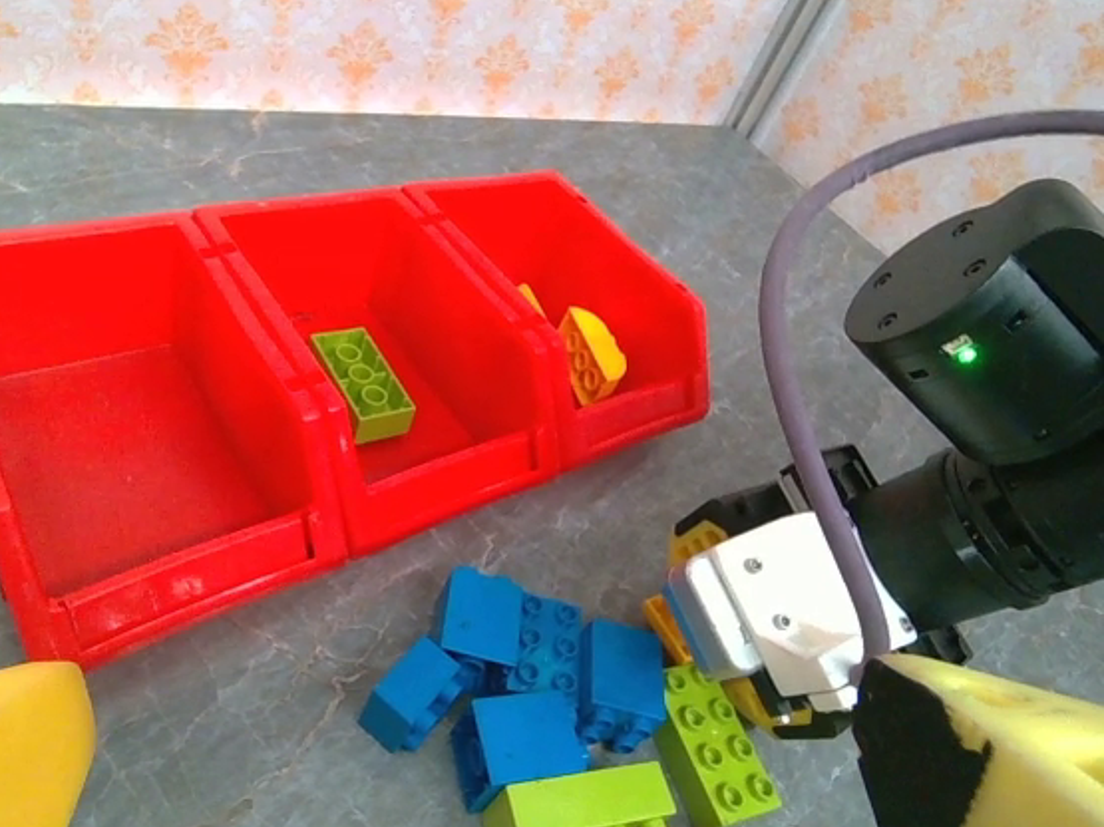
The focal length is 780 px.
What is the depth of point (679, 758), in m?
0.32
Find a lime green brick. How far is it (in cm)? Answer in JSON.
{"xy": [380, 406], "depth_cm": 39.4}
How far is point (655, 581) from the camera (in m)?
0.40
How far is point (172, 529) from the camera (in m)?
0.34
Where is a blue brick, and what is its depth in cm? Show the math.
Location: (518, 736)
Edges: (456, 762), (573, 725)
Size in pixels = sqrt((573 - 456)^2 + (762 - 725)^2) = 123 px
True size ≈ 4.8 cm
Distance from the camera = focal length * true size / size in pixels = 780 * 4.8 / 123 = 30.4 cm
